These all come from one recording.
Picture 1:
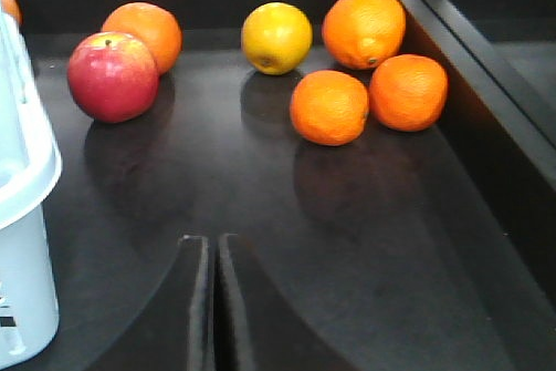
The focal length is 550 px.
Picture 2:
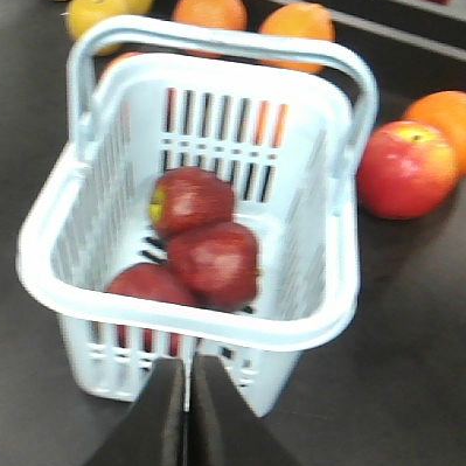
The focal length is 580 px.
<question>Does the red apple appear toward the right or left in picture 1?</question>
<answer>left</answer>
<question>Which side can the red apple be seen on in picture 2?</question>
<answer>right</answer>
